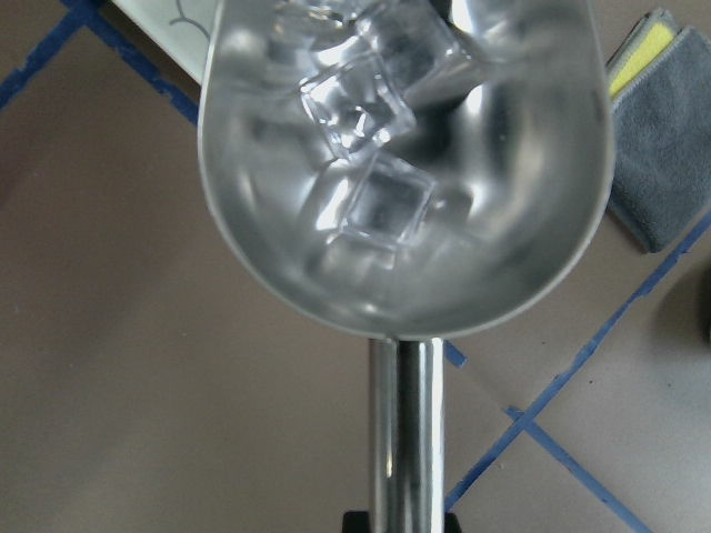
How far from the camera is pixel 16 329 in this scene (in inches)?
11.82

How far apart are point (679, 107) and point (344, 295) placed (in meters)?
0.35

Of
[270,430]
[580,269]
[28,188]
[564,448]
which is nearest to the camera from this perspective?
[28,188]

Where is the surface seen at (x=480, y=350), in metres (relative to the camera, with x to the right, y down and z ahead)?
(0.089, 0.062, 0.369)

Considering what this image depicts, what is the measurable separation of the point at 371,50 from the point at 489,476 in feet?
1.13

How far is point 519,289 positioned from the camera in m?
0.13

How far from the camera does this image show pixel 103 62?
11.27 inches

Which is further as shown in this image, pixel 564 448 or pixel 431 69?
pixel 564 448

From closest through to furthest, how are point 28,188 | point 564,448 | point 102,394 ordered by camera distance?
point 28,188
point 102,394
point 564,448

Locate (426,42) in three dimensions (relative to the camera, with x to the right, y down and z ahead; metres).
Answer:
(0.019, -0.061, 0.142)

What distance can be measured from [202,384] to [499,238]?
9.95 inches

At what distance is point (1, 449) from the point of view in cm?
31.1

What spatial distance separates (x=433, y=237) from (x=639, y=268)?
0.32m

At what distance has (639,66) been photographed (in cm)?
35.1

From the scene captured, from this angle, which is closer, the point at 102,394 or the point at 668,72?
the point at 102,394

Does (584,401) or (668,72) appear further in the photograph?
(584,401)

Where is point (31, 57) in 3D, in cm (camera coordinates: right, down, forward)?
(-17.7, -11.3, 27.9)

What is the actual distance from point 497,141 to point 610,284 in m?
0.29

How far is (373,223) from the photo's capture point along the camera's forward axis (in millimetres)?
137

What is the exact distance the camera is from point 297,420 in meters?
0.35

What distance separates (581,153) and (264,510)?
1.053ft

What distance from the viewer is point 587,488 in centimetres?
41.1

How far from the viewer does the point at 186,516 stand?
344 mm
